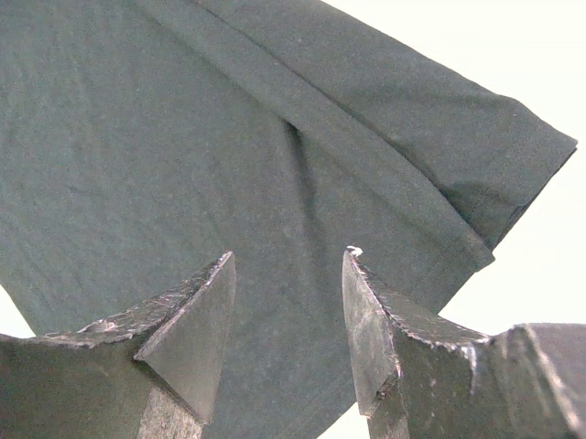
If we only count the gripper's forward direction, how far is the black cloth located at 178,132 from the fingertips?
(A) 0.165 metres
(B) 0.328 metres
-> (A) 0.165 metres
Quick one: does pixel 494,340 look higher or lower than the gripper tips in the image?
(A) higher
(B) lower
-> (B) lower
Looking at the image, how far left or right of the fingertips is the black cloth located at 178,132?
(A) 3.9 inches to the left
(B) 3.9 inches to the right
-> (A) 3.9 inches to the left
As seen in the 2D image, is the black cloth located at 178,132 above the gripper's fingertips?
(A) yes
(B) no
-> (A) yes
